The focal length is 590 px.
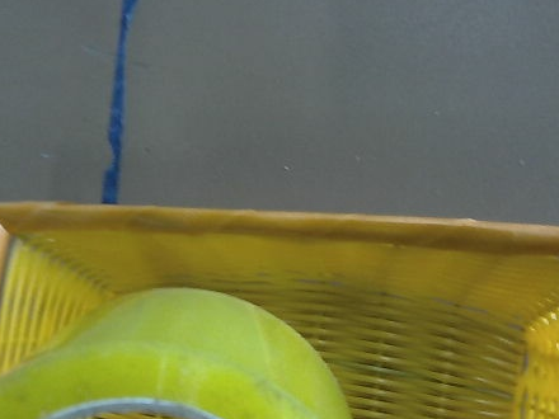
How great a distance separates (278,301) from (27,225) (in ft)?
0.41

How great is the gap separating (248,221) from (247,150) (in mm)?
87

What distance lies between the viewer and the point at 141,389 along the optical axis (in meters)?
0.12

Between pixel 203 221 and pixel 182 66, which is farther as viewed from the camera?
pixel 182 66

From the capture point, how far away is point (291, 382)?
13.1cm

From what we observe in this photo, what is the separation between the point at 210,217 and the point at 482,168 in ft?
0.45

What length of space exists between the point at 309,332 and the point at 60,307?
127 millimetres

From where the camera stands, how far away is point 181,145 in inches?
13.08

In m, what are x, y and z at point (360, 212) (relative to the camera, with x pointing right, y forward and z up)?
(0.042, 0.303, -0.002)

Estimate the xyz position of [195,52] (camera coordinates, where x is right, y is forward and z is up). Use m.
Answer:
(-0.049, 0.336, 0.090)

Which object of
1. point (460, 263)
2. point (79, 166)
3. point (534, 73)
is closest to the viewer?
point (460, 263)

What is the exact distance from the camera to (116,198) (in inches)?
13.38

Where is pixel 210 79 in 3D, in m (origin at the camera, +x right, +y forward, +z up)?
(-0.039, 0.332, 0.074)

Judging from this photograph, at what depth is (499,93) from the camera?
0.953 ft

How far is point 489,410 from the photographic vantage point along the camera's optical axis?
0.884 ft

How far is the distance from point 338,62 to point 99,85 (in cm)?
14.4

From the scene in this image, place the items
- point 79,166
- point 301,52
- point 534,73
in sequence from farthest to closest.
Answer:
point 79,166 > point 301,52 > point 534,73

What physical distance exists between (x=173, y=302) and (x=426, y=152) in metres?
0.18

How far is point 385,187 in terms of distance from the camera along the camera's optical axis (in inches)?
11.83

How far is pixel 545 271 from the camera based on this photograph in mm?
231

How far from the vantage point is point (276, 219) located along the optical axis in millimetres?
241

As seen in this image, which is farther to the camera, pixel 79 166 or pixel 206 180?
pixel 79 166
